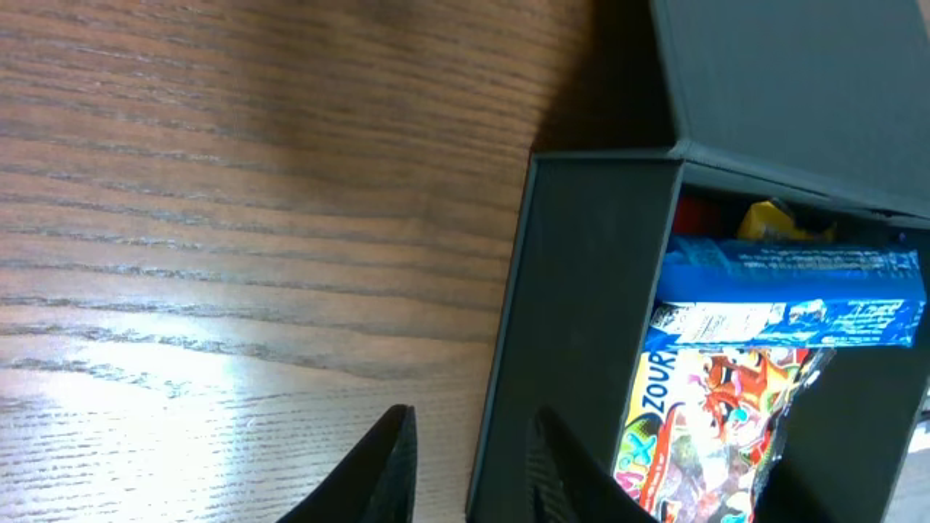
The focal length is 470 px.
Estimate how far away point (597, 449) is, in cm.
15.7
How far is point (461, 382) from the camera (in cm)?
21.7
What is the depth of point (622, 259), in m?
0.15
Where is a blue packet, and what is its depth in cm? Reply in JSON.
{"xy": [747, 292], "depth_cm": 16.3}
